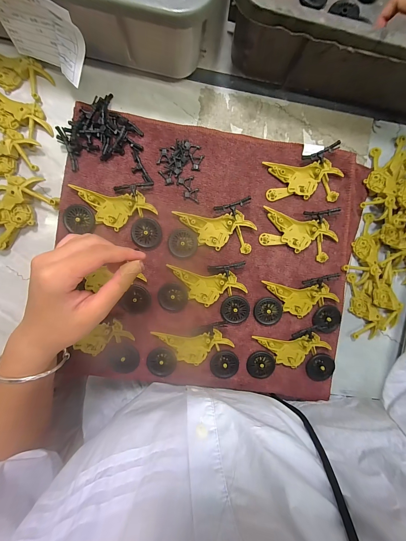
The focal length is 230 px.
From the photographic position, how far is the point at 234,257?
312 mm

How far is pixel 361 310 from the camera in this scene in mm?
333

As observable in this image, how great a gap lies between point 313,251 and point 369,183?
0.118m

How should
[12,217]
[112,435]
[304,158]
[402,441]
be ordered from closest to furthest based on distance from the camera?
[402,441]
[112,435]
[12,217]
[304,158]

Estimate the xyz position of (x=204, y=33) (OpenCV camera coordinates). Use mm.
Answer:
(3, -302, 297)

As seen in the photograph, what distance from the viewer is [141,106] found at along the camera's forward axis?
0.301m

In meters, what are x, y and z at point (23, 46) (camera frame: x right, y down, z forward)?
(-0.203, -0.254, 0.264)

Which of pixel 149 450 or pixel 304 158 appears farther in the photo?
pixel 304 158

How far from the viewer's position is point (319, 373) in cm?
32.3

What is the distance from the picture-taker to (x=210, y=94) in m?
0.307

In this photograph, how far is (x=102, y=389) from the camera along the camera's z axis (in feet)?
1.346

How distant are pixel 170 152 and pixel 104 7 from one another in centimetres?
13.1

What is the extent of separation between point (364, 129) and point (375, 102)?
30 millimetres

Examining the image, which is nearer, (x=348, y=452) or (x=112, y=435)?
(x=348, y=452)

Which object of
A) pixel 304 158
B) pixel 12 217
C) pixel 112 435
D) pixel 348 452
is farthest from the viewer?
pixel 304 158

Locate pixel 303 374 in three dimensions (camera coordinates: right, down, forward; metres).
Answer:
(0.141, 0.146, 0.326)

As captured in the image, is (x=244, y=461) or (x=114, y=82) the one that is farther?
(x=114, y=82)

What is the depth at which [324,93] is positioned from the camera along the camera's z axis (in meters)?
0.312

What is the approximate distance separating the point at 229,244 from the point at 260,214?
0.059m

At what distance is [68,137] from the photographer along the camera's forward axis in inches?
10.90

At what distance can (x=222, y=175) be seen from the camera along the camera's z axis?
0.307 metres

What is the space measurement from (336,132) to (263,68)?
129mm

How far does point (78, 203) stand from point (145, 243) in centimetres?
9.7
